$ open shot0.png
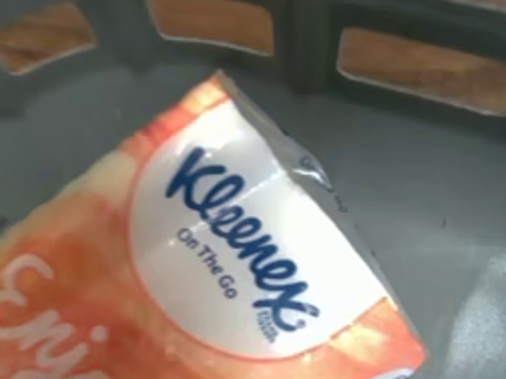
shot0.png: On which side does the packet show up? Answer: left
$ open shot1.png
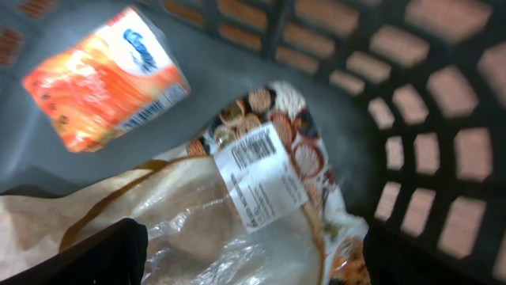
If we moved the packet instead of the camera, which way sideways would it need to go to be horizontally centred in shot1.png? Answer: right
